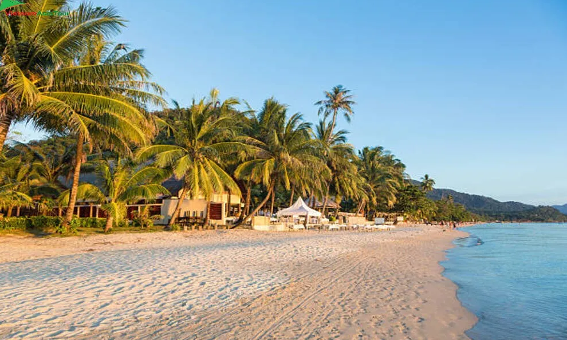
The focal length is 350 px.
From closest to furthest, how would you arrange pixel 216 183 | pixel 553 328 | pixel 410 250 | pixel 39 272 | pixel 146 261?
pixel 553 328 → pixel 39 272 → pixel 146 261 → pixel 410 250 → pixel 216 183

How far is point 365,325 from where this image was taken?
4.74 metres

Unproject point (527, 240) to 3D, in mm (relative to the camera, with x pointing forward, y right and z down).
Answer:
(32511, 22858, 6582)

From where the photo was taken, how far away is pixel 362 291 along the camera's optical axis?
6.76 metres

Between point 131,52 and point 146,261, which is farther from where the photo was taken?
point 131,52

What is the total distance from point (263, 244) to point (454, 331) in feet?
30.3

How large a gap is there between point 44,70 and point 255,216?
13.9 m

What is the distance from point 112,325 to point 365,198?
1288 inches

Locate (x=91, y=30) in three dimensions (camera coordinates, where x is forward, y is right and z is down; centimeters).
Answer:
(1111, -616, -448)

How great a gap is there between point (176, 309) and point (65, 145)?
97.8 feet

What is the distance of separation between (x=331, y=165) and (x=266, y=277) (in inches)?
955

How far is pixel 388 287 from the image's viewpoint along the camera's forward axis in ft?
23.8

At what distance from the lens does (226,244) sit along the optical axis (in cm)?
1337

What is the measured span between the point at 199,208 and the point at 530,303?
61.8 feet

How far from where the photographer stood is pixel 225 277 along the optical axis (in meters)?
7.14

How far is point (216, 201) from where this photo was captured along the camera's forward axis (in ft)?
76.8

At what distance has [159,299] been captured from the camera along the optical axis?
17.9ft

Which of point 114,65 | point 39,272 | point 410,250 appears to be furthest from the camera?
point 410,250

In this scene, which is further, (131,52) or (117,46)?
(117,46)

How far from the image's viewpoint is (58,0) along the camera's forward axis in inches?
427

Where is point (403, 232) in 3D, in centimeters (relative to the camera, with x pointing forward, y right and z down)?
(2999, 1039, 543)

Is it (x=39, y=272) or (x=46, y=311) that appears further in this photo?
(x=39, y=272)

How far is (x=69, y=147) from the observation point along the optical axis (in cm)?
2135
